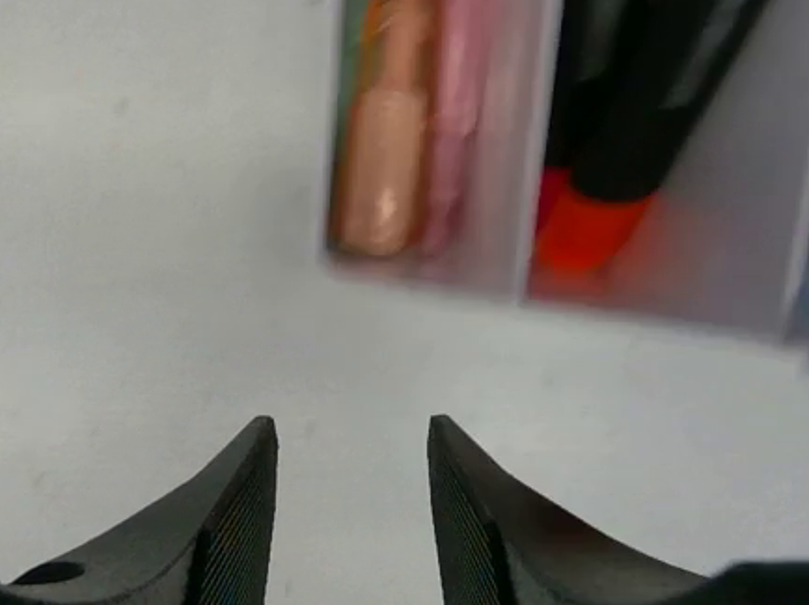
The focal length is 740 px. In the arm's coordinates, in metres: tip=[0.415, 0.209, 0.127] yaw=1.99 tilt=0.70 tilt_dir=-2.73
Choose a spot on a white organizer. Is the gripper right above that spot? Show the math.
White organizer: at (748, 257)
Where the gripper would land: (353, 318)
Error right in the picture ≈ 0.091 m
Error up in the picture ≈ 0.030 m
Picture right, in the arm's axes = (cos(yaw), sin(yaw)) = (cos(1.99), sin(1.99)) = (-0.407, 0.913)
Picture up, in the arm's axes = (-sin(yaw), cos(yaw)) = (-0.913, -0.407)
Move = error right × picture right + error up × picture up = 0.091 × (-0.407, 0.913) + 0.030 × (-0.913, -0.407) = (-0.064, 0.071) m
Goal = tip + move = (0.415, 0.209) + (-0.064, 0.071) = (0.351, 0.280) m
Distance to move = √((-0.064)² + 0.071²) = 0.096 m
Lined up (within 0.02 m)? 0.096 ≥ 0.02, so no
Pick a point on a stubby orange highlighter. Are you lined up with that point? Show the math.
Stubby orange highlighter: at (379, 188)
Where the gripper would land: (353, 318)
Error right in the picture ≈ 0.007 m
Error up in the picture ≈ 0.045 m
Picture right, in the arm's axes = (cos(yaw), sin(yaw)) = (cos(1.99), sin(1.99)) = (-0.407, 0.913)
Picture up, in the arm's axes = (-sin(yaw), cos(yaw)) = (-0.913, -0.407)
Move = error right × picture right + error up × picture up = 0.007 × (-0.407, 0.913) + 0.045 × (-0.913, -0.407) = (-0.044, -0.012) m
Goal = tip + move = (0.415, 0.209) + (-0.044, -0.012) = (0.371, 0.197) m
Distance to move = √((-0.044)² + (-0.012)²) = 0.046 m
Lined up (within 0.02 m)? 0.046 ≥ 0.02, so no
